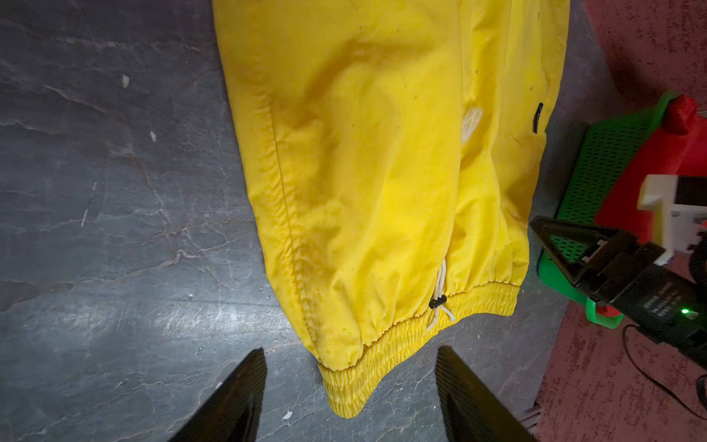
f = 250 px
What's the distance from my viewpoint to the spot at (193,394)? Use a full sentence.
The estimated depth of the spot at (193,394) from the camera is 19.4 cm.
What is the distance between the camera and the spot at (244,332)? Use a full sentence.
From the lens, the spot at (244,332) is about 20.6 cm away.
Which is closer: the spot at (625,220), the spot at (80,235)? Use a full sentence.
Of the spot at (625,220) and the spot at (80,235), the shallower in depth is the spot at (80,235).
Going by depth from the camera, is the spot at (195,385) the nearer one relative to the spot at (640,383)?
Yes.
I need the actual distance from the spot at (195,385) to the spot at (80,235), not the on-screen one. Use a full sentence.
The Euclidean distance from the spot at (195,385) to the spot at (80,235) measures 12.7 cm.
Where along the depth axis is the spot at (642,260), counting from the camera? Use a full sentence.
From the viewpoint of this photo, the spot at (642,260) is 23.3 cm away.
